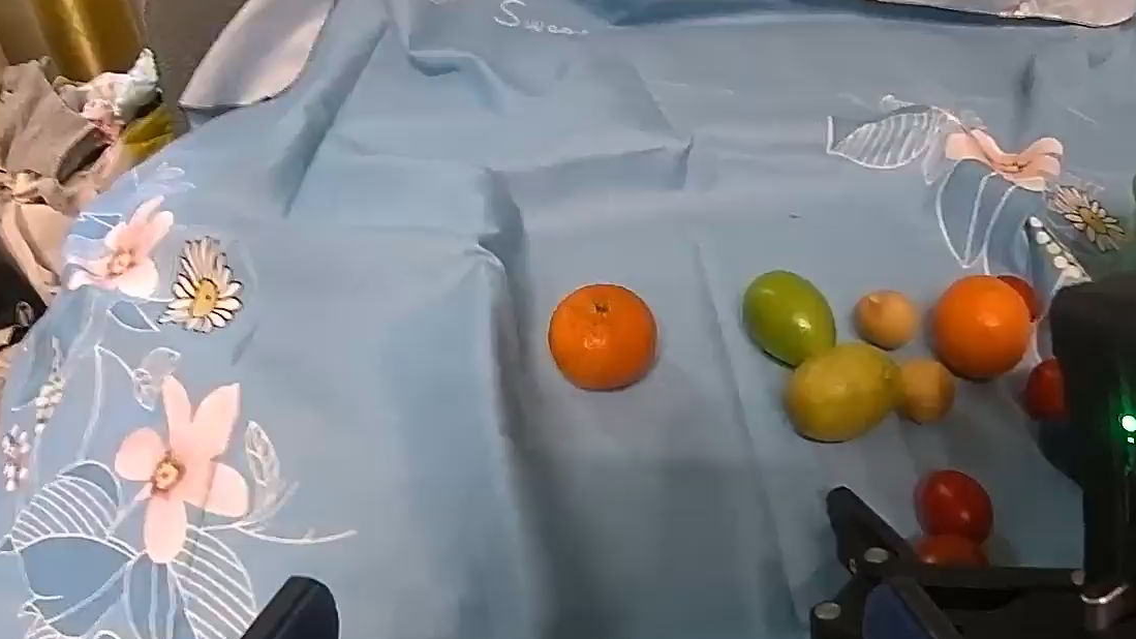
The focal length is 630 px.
**Question:** The orange at (x=604, y=331): how wide? Round it. Say it as you would aloud.
**Answer:** Four centimetres.

**Question:** How far is the tomato at (x=954, y=504) from where the picture was taken? Round it. Say it as you would aloud.
**Answer:** Nineteen centimetres.

**Question:** How far does the camera sit from the orange at (x=604, y=331)? Round it. Say it as you would aloud.
**Answer:** Twenty-three centimetres.

